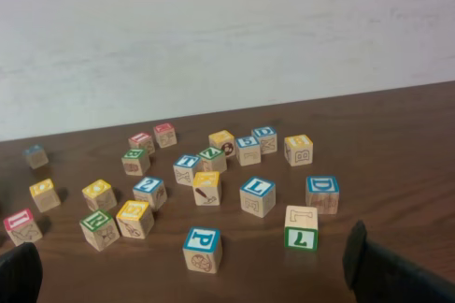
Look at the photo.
Question: If someone said the green block seen at (x=300, y=237) is to the right of the yellow-topped cube seen at (x=134, y=216) in this photo, would they be right?
Answer: yes

Question: Seen from the wrist camera, if a straight sideways move brings the gripper against the green-faced cube seen at (x=98, y=225), which side of the green-faced cube seen at (x=98, y=225), right or left, gets touched?
Answer: right

Question: Should a centred tool travel away from or towards the right side of the frame to grab the green-faced cube seen at (x=98, y=225)?
Answer: away from

Question: Someone named the side of the yellow-topped cube seen at (x=134, y=216) that the green block seen at (x=300, y=237) is on and got it wrong. Which side did they name, right or left?
Answer: left

